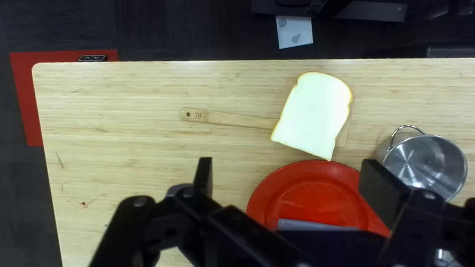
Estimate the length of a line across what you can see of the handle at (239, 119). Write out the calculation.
True size ~ 18.1 cm
Edge pixels: (180, 113), (276, 124)
Apparent size = sqrt((276 - 180)**2 + (124 - 113)**2) = 97 px
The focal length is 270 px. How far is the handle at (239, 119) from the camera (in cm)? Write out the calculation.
Distance = focal length * true size / apparent size = 270 * 18.1 / 97 = 50.4 cm
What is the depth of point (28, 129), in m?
1.556
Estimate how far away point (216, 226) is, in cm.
8.9
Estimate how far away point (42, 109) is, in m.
0.567
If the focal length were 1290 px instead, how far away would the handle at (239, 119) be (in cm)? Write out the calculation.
Distance = focal length * true size / apparent size = 1290 * 18.1 / 97 = 240.7 cm
